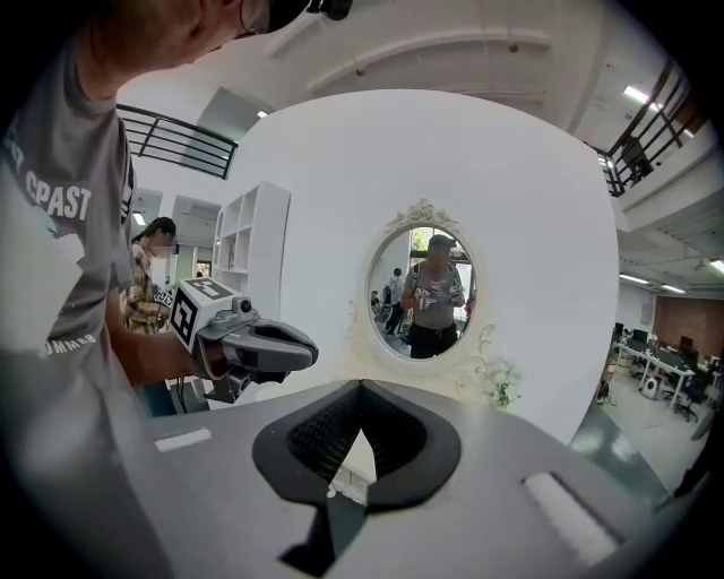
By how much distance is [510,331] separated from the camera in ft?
1.611

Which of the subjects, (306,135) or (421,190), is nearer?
(421,190)

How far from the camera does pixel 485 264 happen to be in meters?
0.534

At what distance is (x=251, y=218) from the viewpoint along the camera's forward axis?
42.52 inches

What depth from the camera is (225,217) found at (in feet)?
4.338

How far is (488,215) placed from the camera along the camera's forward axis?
52.6 cm

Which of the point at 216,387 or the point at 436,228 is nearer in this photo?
the point at 216,387

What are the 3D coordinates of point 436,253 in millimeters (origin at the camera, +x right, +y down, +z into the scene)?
(296, -147, 647)

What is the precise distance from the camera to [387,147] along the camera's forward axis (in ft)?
2.413

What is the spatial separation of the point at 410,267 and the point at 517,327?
1.569 feet

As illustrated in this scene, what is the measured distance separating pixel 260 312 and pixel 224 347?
43.80 inches

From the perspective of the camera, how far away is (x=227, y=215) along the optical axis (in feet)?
4.318

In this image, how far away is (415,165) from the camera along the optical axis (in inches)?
26.06

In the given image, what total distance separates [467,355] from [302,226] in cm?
117.4

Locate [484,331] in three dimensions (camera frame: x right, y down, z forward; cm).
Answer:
(44.3, 14.9, 53.4)

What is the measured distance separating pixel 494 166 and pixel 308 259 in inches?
42.64

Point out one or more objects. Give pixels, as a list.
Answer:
- mirror [428,295]
